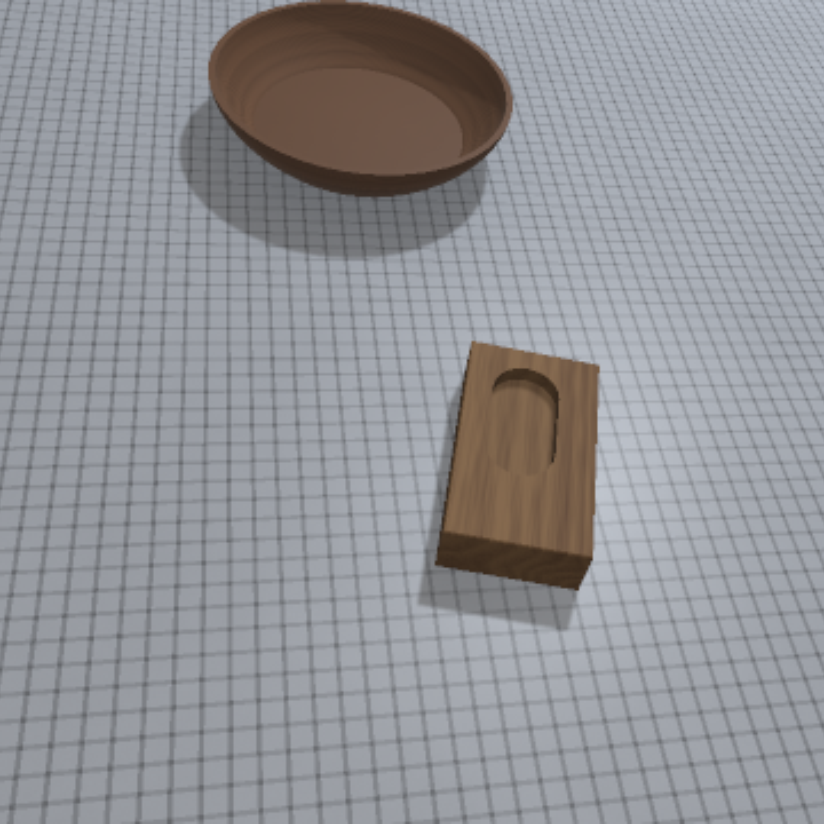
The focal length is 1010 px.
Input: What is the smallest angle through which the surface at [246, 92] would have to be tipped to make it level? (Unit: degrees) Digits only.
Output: 46
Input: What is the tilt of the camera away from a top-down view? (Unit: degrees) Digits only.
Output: 40
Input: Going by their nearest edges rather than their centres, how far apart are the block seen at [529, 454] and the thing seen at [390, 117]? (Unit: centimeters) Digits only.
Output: 9
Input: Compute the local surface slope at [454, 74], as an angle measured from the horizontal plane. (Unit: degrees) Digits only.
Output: 52
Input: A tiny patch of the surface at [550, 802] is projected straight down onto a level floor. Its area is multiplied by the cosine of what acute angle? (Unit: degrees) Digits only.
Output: 0
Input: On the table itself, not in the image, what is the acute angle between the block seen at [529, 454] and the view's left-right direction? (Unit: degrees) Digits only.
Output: 82
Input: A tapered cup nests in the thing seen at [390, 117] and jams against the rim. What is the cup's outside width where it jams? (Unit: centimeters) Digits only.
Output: 13
